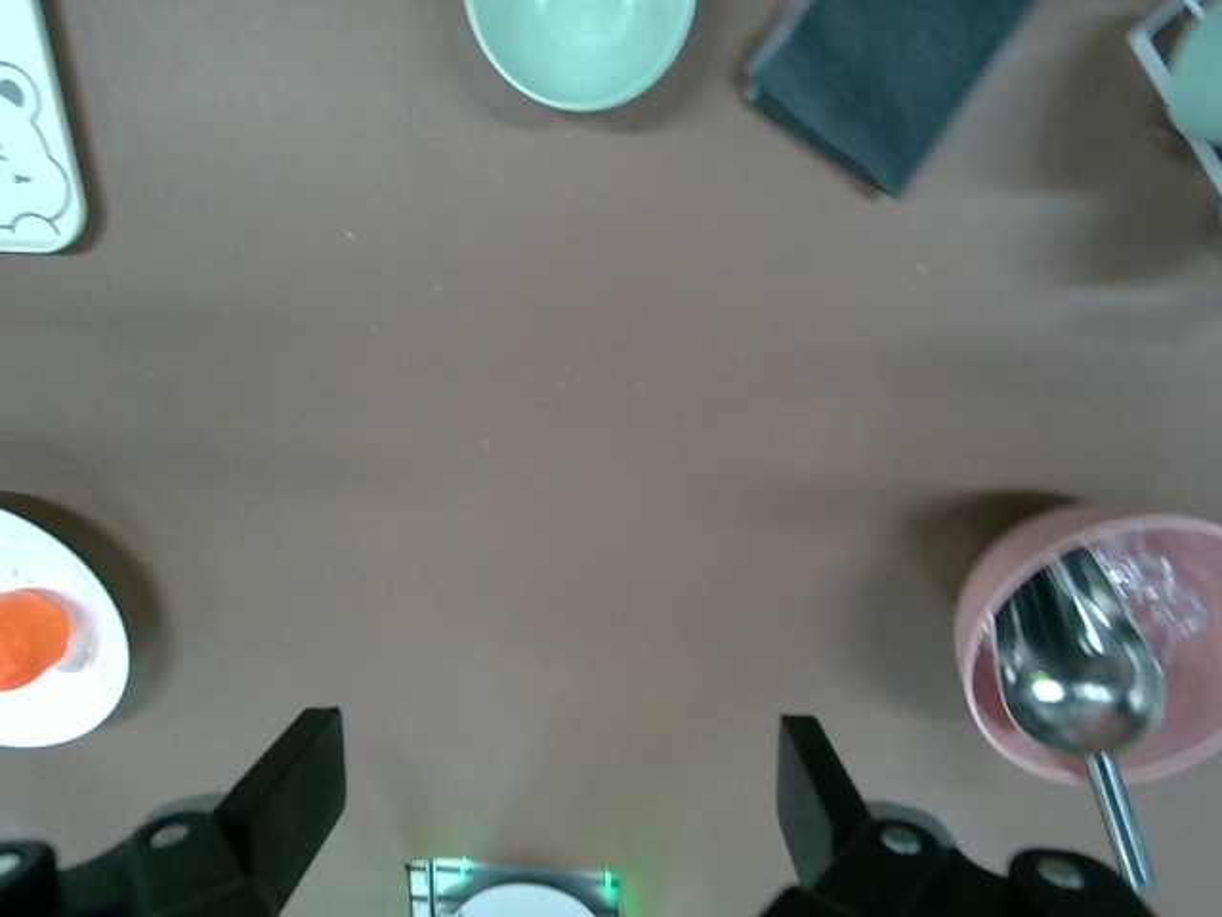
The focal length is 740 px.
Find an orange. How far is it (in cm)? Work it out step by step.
Position in the image: (31, 619)
Endpoints: (34, 593), (34, 677)
Size in pixels = 677 − 593 = 84 px
True size ≈ 6.4 cm
Depth = focal length × true size ÷ size in pixels = 740 × 6.4 ÷ 84 = 56.4 cm
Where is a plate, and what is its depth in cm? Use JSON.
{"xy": [73, 696], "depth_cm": 60.7}
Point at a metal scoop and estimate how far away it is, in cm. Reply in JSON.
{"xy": [1079, 677], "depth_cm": 49.2}
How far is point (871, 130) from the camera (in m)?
0.431
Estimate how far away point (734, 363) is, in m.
0.505
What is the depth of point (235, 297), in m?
0.501
